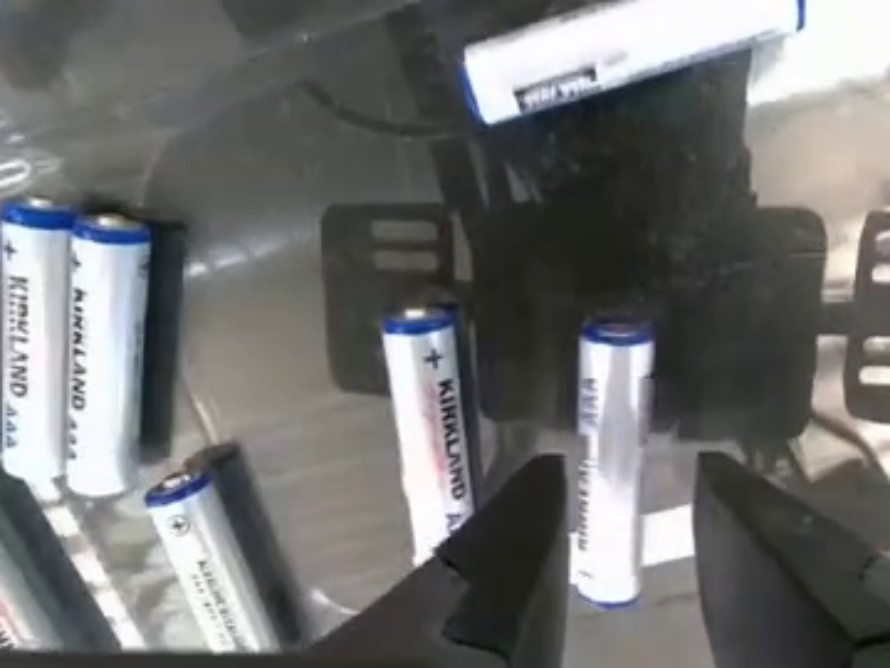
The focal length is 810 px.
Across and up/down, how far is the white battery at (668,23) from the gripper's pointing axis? Go 0.2in right and 2.3in up.
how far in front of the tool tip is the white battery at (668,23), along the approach Estimated 0.3in.
